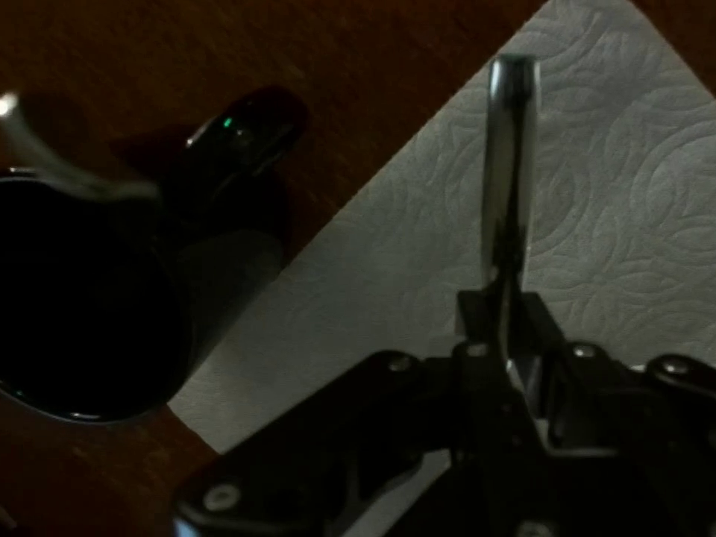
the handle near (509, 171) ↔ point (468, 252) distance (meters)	0.091
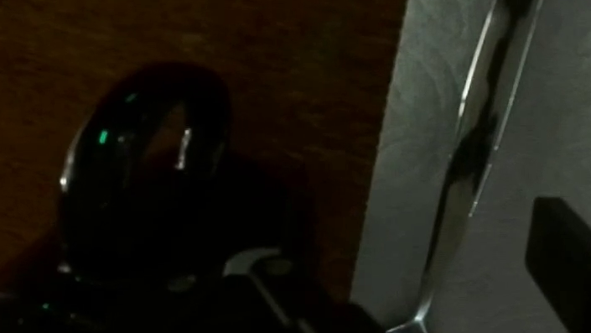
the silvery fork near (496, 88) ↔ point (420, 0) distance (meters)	0.034
